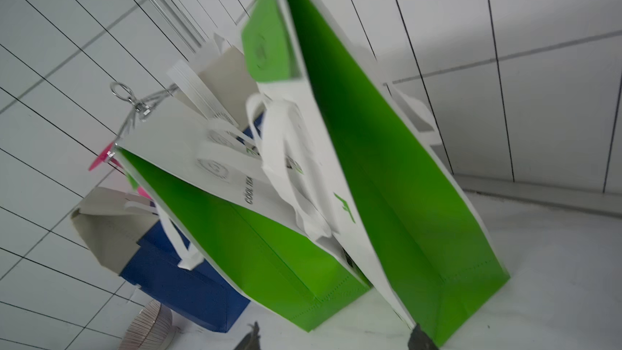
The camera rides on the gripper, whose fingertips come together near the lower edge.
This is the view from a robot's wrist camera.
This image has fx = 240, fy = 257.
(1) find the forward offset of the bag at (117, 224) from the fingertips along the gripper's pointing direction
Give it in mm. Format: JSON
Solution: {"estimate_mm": 198}
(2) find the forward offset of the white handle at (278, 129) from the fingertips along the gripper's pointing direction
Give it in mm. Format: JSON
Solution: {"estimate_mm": 65}
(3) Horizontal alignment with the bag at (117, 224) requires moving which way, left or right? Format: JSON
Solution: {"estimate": "left"}
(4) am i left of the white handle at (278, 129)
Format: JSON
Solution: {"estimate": false}
